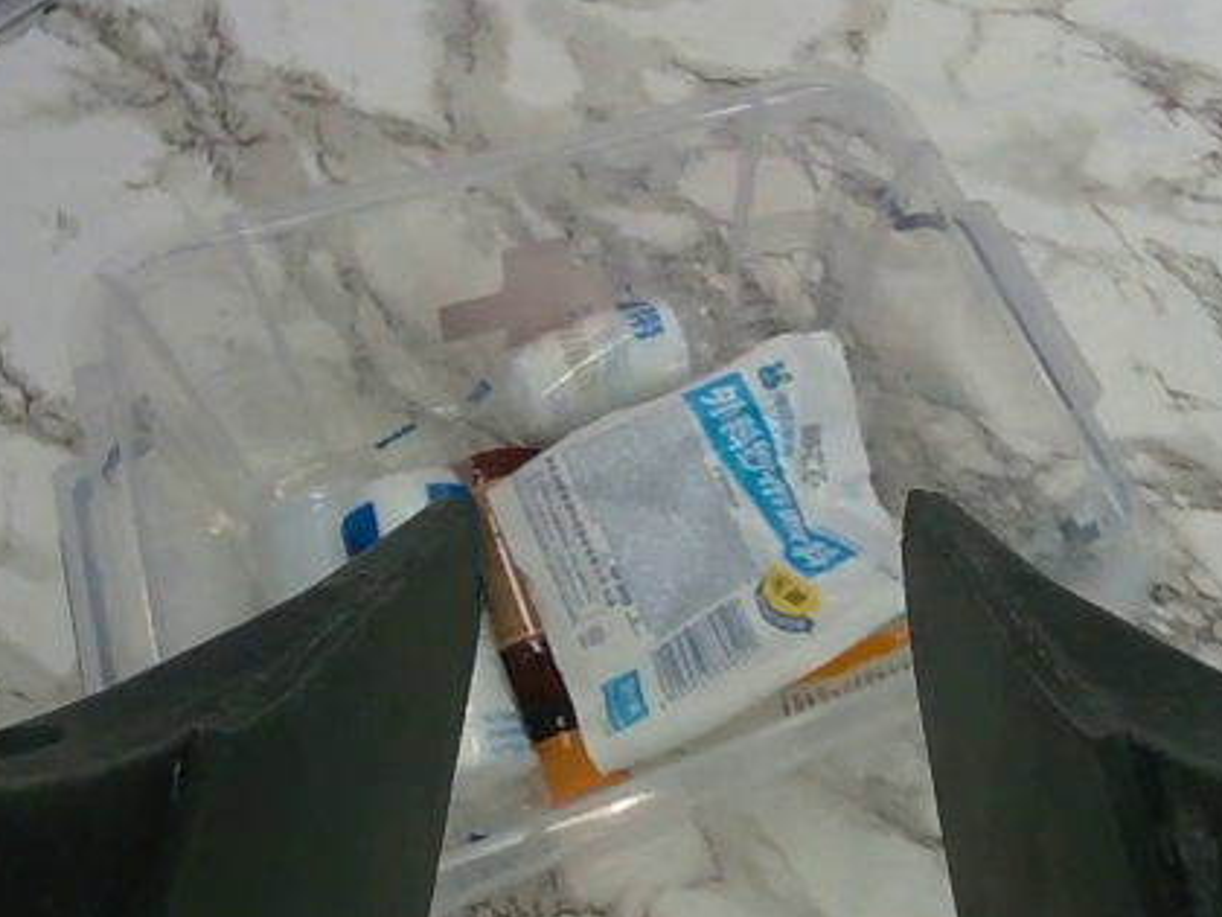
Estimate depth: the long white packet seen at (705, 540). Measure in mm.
around 313 millimeters

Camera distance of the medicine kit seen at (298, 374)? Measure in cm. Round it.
around 33 centimeters

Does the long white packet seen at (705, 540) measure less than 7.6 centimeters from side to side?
no

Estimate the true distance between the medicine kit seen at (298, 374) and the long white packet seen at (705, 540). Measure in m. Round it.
around 0.13 meters

